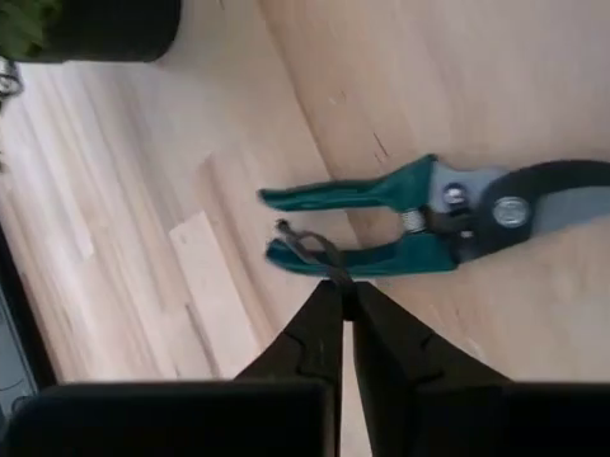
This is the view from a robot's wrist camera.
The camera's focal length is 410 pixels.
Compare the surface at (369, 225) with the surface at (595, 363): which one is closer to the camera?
That's the surface at (595, 363).

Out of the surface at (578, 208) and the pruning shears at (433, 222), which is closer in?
The surface at (578, 208) is nearer the lens.

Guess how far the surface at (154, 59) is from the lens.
The surface at (154, 59) sits about 26.2cm away.

